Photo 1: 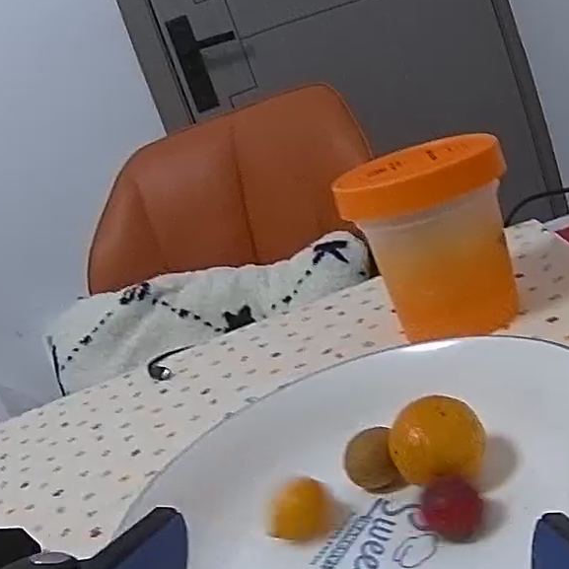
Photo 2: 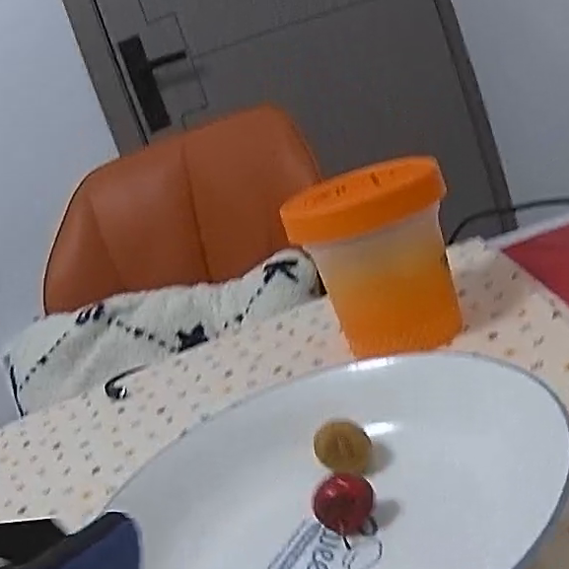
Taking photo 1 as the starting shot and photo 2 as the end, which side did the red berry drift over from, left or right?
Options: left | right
right
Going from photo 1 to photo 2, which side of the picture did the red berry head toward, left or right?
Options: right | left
left
